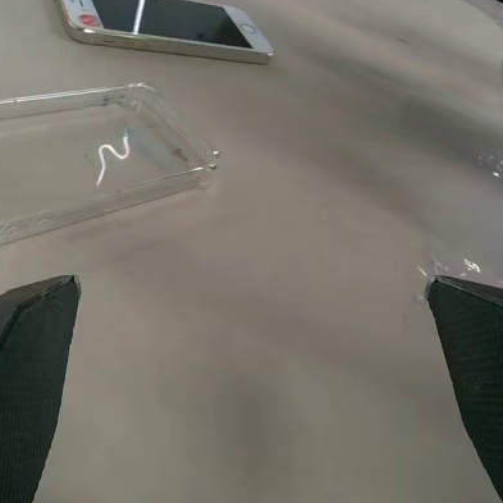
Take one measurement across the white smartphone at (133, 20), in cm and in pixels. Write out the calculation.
True span ≈ 12.2 cm
Opposite edges: (61, 7), (269, 45)
Span in the image = √((269 - 61)² + (45 - 7)²) = 211 px
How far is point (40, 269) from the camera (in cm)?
15.8
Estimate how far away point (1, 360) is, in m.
0.067
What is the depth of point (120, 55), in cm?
25.7
